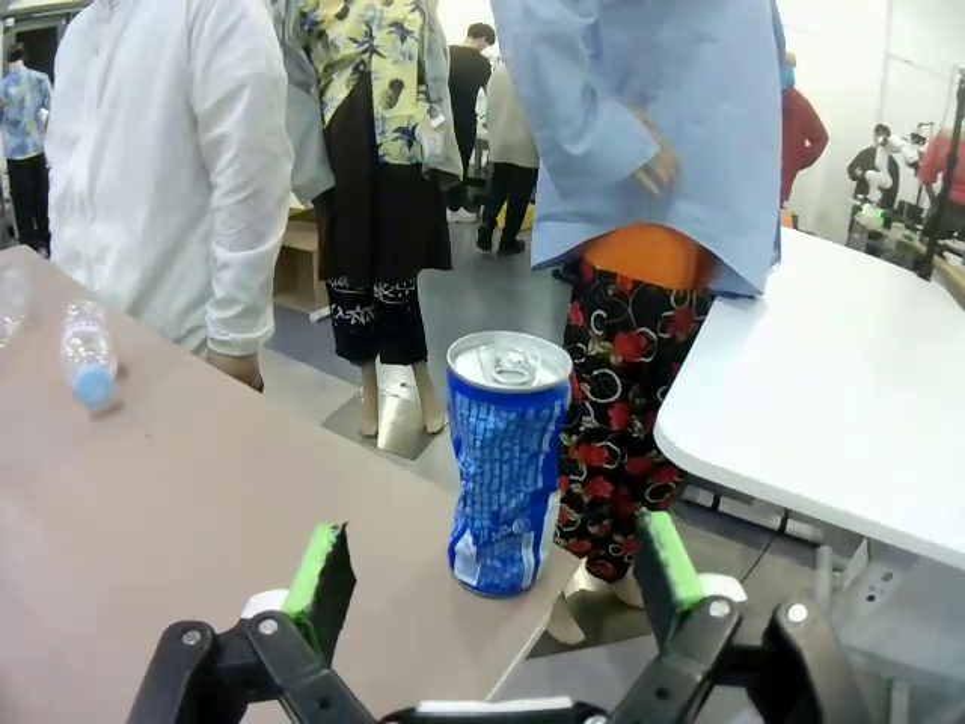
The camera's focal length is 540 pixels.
I'm about to grab the can. How wide is it?
4.3 centimeters
How far off is the can from whoever took this picture?
21.1 centimeters
